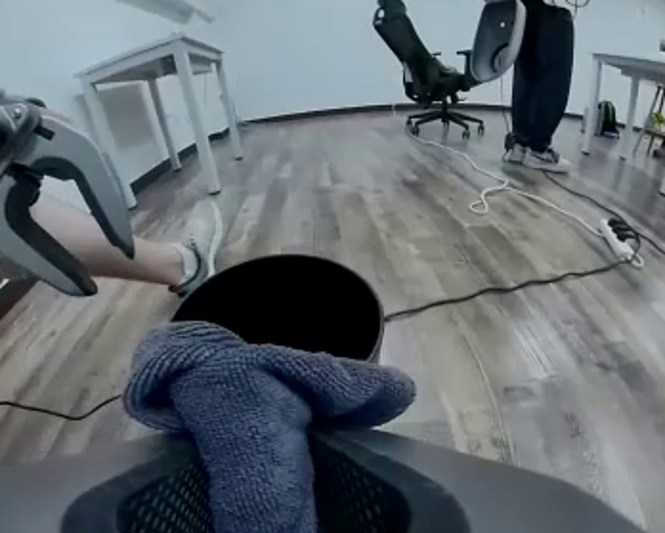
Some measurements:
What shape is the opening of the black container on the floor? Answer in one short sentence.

The container's opening is round.

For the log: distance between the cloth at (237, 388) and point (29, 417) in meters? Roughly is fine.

Approx. 0.71m

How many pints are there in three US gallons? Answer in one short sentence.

There are 24 pints in three US gallons.

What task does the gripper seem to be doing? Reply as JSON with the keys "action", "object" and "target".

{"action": "place", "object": "blue cloth", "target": "dark round bin"}

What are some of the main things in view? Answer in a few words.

Cloth, dark round bin, office chair, white tables, cables, people's legs

